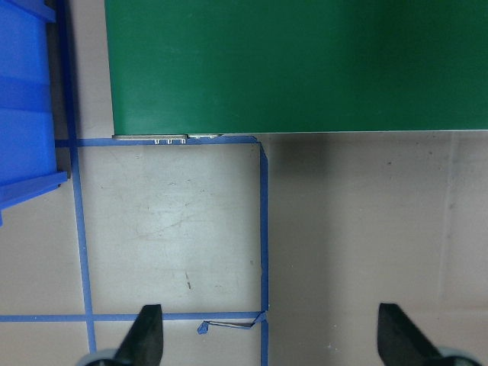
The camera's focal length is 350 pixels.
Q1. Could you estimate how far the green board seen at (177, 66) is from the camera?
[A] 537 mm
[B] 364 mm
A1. [B] 364 mm

